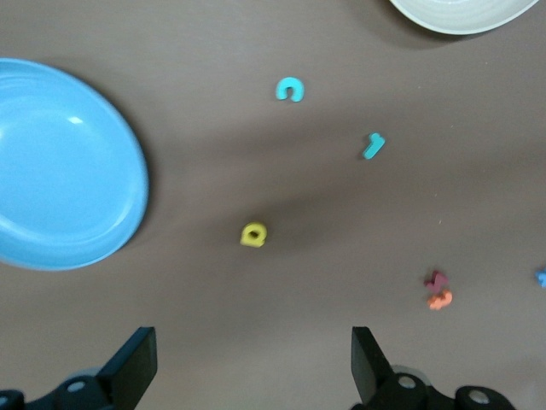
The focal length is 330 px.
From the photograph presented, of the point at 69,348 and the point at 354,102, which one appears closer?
the point at 354,102

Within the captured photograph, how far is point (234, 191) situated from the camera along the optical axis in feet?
1.145

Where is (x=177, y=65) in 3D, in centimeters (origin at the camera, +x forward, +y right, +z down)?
(30.2, -9.0, -13.2)

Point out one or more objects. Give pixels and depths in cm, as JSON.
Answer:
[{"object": "blue plate", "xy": [60, 167], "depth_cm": 31.7}]

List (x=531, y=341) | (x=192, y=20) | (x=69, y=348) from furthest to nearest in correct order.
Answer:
1. (x=531, y=341)
2. (x=69, y=348)
3. (x=192, y=20)

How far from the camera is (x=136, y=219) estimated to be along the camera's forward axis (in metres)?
0.329

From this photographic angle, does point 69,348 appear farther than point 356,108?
Yes

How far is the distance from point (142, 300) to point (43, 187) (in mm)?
160

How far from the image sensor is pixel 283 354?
1.416 feet

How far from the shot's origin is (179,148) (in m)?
0.328

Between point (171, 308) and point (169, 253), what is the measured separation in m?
0.074

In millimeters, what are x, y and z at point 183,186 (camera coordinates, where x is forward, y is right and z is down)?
(342, -95, -23)

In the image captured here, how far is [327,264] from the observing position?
0.391 metres

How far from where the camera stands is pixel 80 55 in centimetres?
29.1

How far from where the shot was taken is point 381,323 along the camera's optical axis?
1.410 ft

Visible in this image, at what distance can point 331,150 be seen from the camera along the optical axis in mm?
344

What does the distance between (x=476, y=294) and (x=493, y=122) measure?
220mm

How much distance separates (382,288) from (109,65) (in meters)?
0.382
